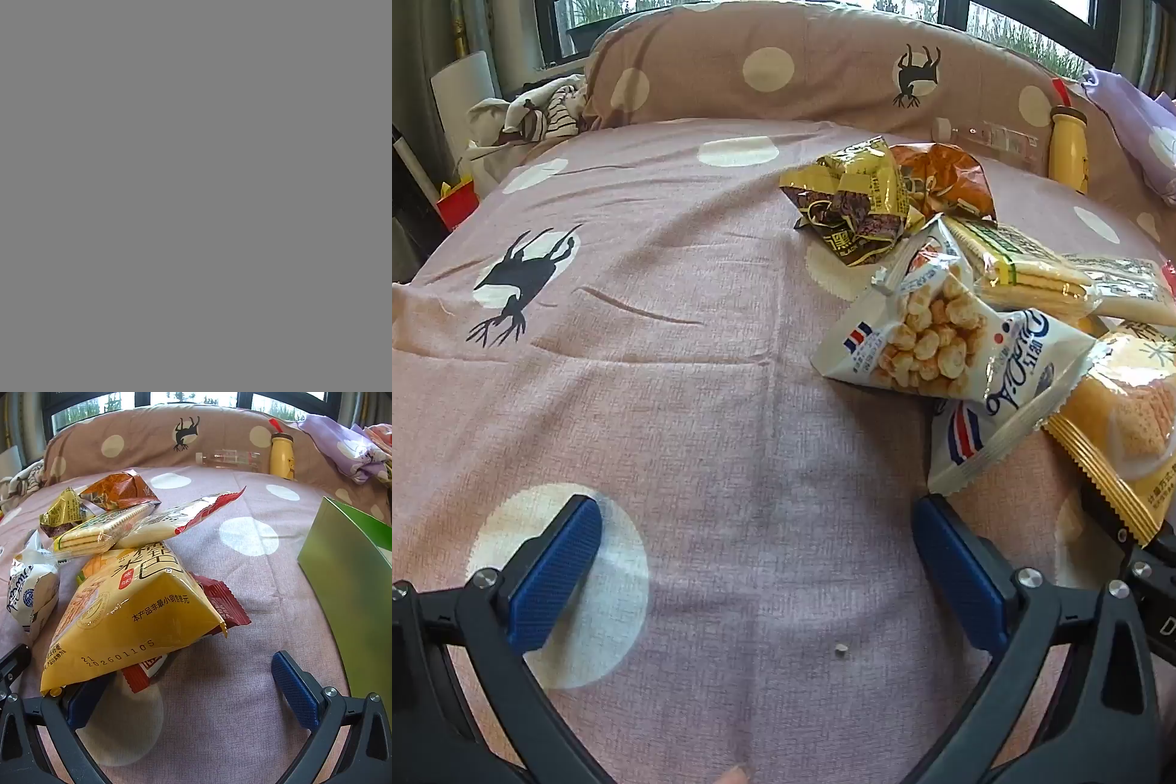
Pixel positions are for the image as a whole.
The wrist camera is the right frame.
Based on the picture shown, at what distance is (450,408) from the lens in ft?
0.381

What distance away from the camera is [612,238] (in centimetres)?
19.1

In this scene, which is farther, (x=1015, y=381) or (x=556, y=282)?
(x=556, y=282)

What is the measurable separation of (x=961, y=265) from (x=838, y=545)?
0.098m

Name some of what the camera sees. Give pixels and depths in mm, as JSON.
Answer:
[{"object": "woven pink polka-dot bedsheet", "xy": [698, 392], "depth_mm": 136}]

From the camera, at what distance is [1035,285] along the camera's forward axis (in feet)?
0.400

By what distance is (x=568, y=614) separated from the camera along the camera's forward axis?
8.3 cm

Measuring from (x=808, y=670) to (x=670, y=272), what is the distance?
6.99 inches

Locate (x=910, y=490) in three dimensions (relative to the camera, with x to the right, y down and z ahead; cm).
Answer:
(4.3, 3.3, 11.7)

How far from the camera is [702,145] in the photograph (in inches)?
11.28

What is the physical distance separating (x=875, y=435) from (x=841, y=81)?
1.670 ft

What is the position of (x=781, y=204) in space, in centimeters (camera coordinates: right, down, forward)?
(0.0, -12.3, 22.1)

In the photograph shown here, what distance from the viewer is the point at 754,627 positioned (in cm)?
8.9

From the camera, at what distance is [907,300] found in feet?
0.368

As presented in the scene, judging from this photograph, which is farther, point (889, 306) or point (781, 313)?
point (781, 313)

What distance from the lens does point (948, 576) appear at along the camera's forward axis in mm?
86

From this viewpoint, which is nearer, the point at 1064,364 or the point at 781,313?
the point at 1064,364

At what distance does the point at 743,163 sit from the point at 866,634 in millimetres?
313
